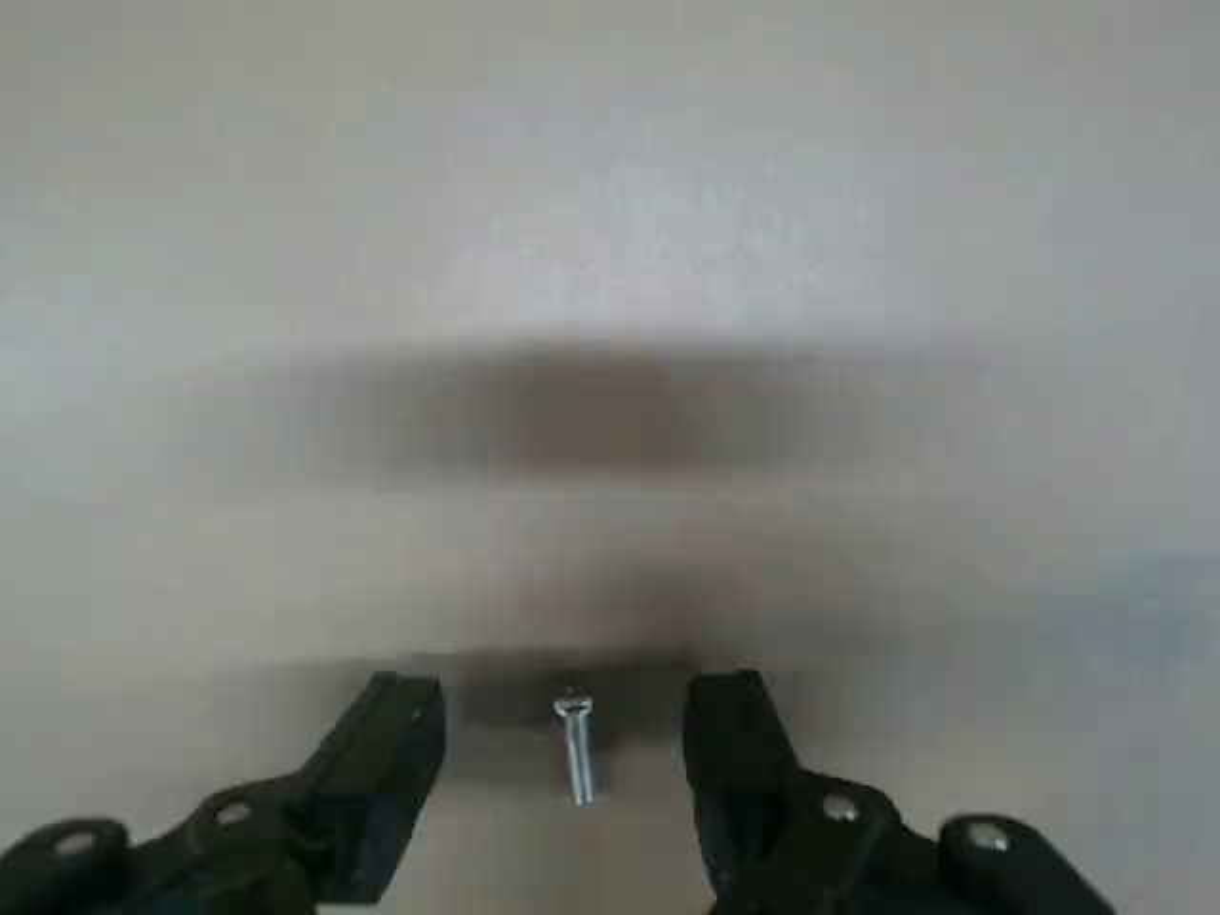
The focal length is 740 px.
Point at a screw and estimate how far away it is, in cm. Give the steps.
Position in the image: (574, 706)
Edges: (572, 694), (575, 801)
Apparent span = sqrt((575 - 572)**2 + (801 - 694)**2) = 107 px
Physical span ~ 2.6 cm
Distance from the camera = focal length * physical span / apparent span = 740 * 2.6 / 107 = 18.0 cm
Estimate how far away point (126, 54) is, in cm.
15.3
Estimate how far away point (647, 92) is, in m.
0.151
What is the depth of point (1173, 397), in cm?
15.7
